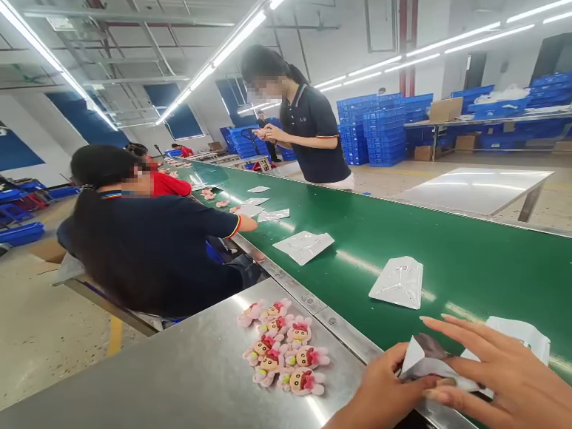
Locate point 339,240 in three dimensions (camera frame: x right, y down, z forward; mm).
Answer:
(309, 198, 1269)

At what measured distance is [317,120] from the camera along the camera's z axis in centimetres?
109.3

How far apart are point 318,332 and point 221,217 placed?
54.0 centimetres

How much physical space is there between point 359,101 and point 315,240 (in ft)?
12.200

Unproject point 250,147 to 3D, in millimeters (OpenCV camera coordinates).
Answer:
(-643, -1701, 4782)

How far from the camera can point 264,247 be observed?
821 mm

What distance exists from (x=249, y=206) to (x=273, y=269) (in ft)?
2.092

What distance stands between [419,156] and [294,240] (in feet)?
13.141

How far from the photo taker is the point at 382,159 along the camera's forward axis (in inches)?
144.40

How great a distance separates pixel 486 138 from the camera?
11.144 ft

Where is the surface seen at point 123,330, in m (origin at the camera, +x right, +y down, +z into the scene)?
(-1.085, 1.051, 1.662)

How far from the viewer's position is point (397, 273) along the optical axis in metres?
0.480

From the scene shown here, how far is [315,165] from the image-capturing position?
127.2 centimetres

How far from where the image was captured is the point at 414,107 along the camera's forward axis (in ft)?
11.906

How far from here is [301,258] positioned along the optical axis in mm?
672

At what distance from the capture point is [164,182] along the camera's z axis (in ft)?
5.047

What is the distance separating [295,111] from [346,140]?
10.090 ft

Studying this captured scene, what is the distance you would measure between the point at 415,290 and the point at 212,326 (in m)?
0.453
